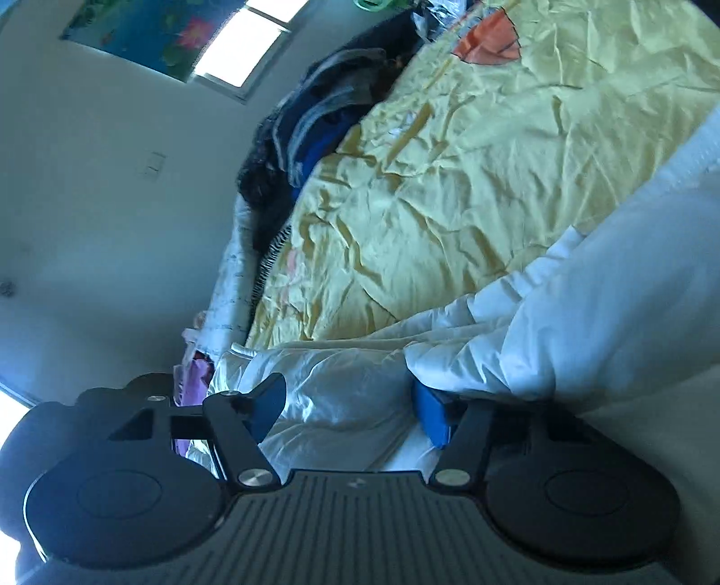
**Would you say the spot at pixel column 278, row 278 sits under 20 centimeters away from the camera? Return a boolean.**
false

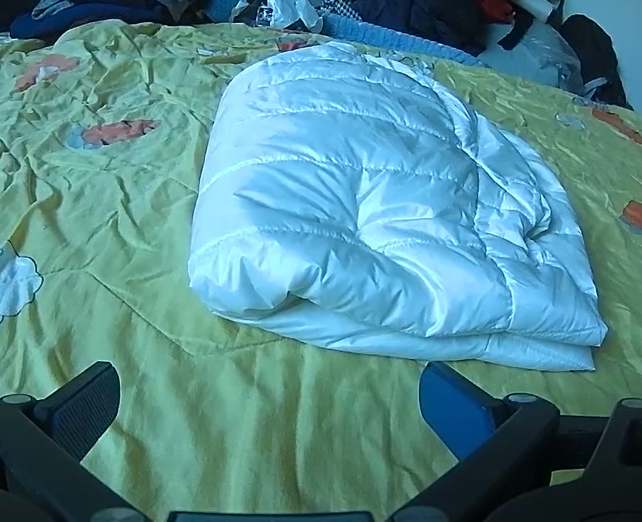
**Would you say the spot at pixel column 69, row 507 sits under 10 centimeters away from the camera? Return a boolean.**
true

